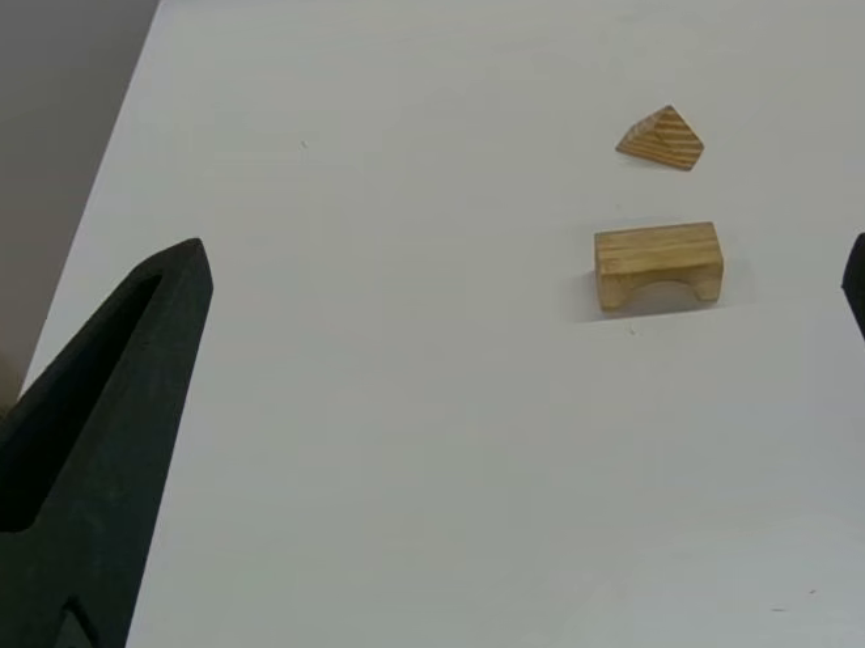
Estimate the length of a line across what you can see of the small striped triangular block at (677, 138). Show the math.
Real size ≈ 4.4 cm
Edges: (632, 126), (703, 146)
Size in pixels = √((703 − 632)² + (146 − 126)²) = 74 px
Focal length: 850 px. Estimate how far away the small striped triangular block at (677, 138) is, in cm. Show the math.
Distance from the camera = focal length × real size ÷ size in pixels = 850 × 4.4 ÷ 74 = 50.5 cm
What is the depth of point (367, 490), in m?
0.385
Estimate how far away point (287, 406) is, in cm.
42.0
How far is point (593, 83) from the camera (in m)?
0.565
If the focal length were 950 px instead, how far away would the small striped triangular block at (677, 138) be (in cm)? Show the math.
Distance from the camera = focal length × real size ÷ size in pixels = 950 × 4.4 ÷ 74 = 56.5 cm
